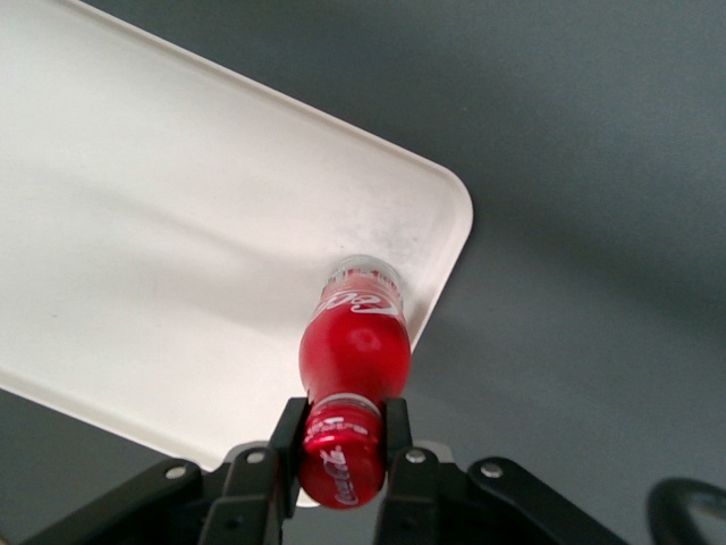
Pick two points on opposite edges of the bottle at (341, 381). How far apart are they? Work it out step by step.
True size ≈ 3.9 cm
Edges: (303, 381), (405, 382)
Apparent size = √((405 − 303)² + (382 − 381)²) = 102 px
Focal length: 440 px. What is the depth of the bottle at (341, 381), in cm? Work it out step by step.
Distance from the camera = focal length × true size / apparent size = 440 × 3.9 / 102 = 16.8 cm
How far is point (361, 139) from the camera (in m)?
0.291
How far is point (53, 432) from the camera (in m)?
0.326
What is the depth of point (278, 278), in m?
0.306
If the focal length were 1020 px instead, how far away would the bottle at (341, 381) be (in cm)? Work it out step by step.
Distance from the camera = focal length × true size / apparent size = 1020 × 3.9 / 102 = 39.0 cm
